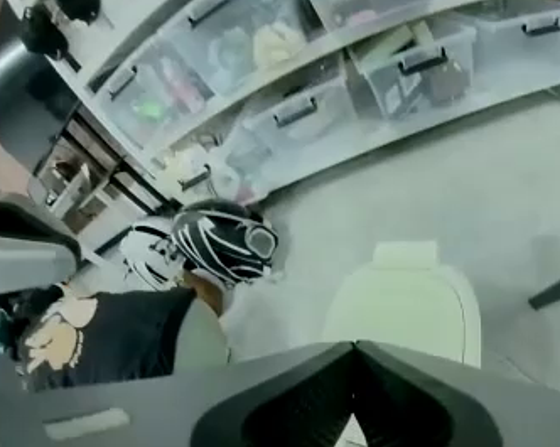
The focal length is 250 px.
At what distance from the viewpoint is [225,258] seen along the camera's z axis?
103.0 cm

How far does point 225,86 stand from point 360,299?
2.811ft

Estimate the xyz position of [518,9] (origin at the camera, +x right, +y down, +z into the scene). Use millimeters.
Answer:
(917, -935, 549)

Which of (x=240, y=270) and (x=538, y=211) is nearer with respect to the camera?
(x=538, y=211)

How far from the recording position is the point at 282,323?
0.94 m

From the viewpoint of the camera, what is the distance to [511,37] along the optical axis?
51.6 cm

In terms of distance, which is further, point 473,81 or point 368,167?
point 368,167

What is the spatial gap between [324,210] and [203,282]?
0.62 m

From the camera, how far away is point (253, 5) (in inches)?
25.08

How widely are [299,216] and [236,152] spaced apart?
0.41 meters

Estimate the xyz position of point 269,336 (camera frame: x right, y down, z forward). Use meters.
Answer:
(-0.055, 0.424, 0.942)

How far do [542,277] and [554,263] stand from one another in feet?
0.20

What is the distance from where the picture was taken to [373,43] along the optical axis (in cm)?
84.2

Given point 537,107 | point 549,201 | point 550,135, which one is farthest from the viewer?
point 537,107

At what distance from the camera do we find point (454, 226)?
71.4 cm

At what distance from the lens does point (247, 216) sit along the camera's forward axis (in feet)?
3.51

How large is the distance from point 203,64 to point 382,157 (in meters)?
0.85

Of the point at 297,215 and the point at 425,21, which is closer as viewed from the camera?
the point at 425,21

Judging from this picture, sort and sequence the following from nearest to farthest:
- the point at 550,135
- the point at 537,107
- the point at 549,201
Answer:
the point at 549,201
the point at 550,135
the point at 537,107

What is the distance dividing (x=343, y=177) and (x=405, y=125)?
15.77 inches

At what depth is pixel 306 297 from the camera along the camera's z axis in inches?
36.95

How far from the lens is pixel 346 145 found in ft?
3.42

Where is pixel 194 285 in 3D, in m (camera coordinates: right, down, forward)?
(-0.364, 0.259, 1.092)
